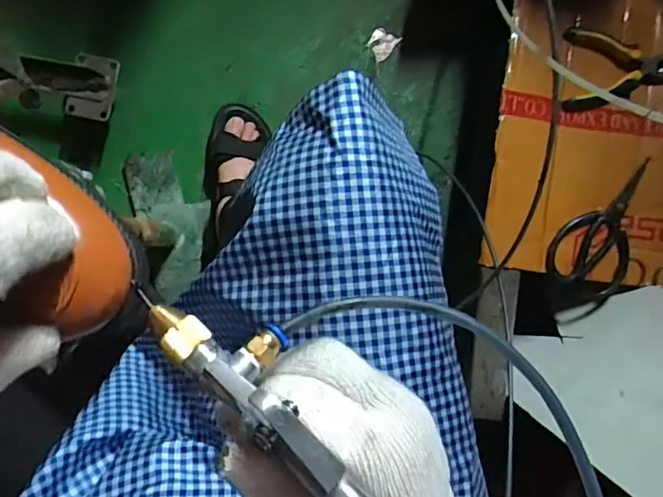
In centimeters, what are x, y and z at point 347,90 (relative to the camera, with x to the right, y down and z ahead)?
(1.2, -11.6, 37.7)

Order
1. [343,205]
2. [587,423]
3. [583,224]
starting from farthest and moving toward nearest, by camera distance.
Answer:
[583,224] > [587,423] > [343,205]

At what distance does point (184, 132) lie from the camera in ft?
2.899

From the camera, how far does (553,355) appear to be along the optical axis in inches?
29.08

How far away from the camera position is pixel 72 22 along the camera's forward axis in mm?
904

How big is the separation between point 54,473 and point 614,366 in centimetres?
62.0

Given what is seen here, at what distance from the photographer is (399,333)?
0.371m

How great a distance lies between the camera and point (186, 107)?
0.885m

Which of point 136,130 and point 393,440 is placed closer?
point 393,440

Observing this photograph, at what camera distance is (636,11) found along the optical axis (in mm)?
746

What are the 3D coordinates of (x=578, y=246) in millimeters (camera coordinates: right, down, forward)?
(355, -3, 732)

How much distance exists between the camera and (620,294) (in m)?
0.728

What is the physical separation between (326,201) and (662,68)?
2.179 feet

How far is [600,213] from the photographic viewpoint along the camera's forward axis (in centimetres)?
72.8

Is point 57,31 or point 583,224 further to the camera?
point 57,31

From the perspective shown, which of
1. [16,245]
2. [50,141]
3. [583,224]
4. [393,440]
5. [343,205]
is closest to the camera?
[16,245]

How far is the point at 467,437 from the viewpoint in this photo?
393 millimetres

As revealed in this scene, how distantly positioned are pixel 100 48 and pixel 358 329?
791 millimetres

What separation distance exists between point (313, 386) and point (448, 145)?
30.21 inches

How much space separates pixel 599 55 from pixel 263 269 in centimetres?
65.8

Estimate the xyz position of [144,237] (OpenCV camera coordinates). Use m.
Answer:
(-0.233, -0.014, 0.656)

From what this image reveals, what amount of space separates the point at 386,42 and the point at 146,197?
1.606ft

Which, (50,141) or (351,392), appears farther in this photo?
(50,141)
